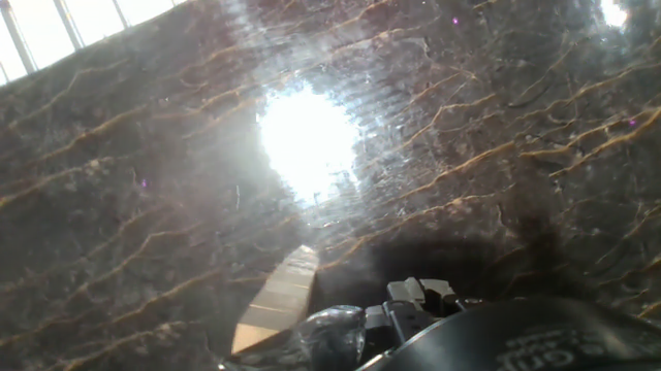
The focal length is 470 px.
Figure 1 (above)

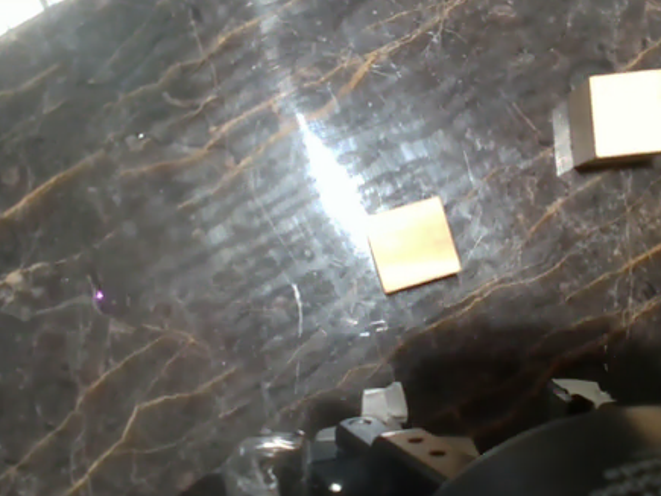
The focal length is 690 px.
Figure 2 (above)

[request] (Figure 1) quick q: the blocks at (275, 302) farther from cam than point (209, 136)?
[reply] nope
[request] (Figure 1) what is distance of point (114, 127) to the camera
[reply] The camera is separated from point (114, 127) by 0.383 m.
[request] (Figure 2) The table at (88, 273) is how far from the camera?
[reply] The camera is separated from the table at (88, 273) by 0.293 m.
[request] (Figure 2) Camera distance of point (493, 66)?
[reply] From where the picture was taken, point (493, 66) is about 0.283 m away.
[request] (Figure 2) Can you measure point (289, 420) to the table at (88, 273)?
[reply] The straight-line distance between point (289, 420) and the table at (88, 273) is 0.104 m.
